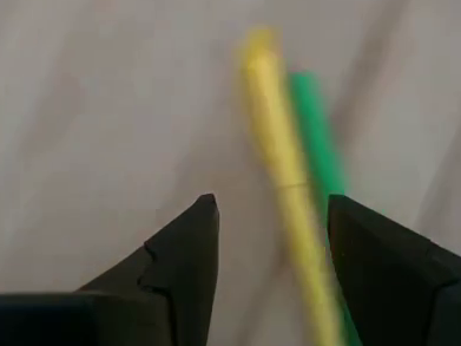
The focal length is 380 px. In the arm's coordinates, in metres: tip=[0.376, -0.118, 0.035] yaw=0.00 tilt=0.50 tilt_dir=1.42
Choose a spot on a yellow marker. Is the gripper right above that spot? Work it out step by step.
Yellow marker: at (281, 162)
Spot straight below the gripper: (254, 206)
Gap right in the picture ~ 0.009 m
Gap up in the picture ~ 0.016 m
Picture right, in the arm's axes = (cos(yaw), sin(yaw)) = (cos(0.00), sin(0.00)) = (1.000, 0.000)
Picture up, in the arm's axes = (-sin(yaw), cos(yaw)) = (0.000, 1.000)
Move = gap right * picture right + gap up * picture up = 0.009 * (1.000, 0.000) + 0.016 * (0.000, 1.000) = (0.009, 0.016) m
Goal = tip + move = (0.376, -0.118) + (0.009, 0.016) = (0.385, -0.102) m
Length of the move = sqrt(0.009**2 + 0.016**2) = 0.018 m
Lined up (within 0.02 m)? 0.018 < 0.02, so yes
